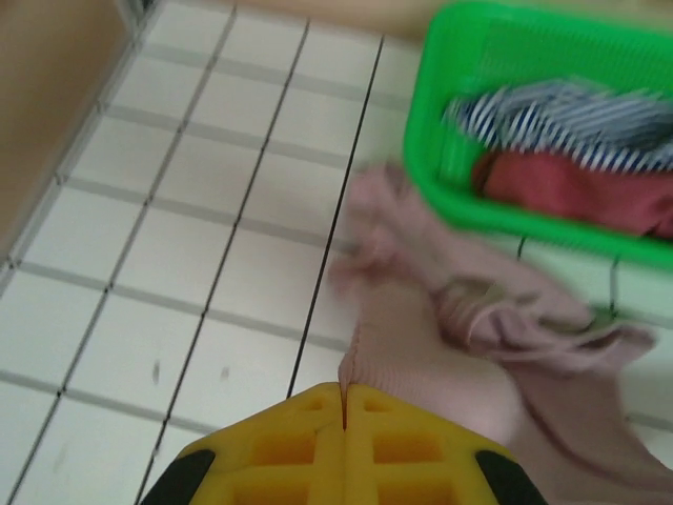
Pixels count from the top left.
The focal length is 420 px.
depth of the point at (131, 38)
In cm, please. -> About 52.7cm
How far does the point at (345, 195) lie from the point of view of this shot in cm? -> About 45.6cm
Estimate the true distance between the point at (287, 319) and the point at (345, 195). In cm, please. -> About 15.0cm
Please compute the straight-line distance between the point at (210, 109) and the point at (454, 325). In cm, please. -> About 36.6cm
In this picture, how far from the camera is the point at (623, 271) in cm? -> About 43.6cm
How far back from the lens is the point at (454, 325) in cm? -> About 38.7cm
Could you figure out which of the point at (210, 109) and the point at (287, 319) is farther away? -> The point at (210, 109)
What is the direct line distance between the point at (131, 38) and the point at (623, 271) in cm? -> About 64.3cm
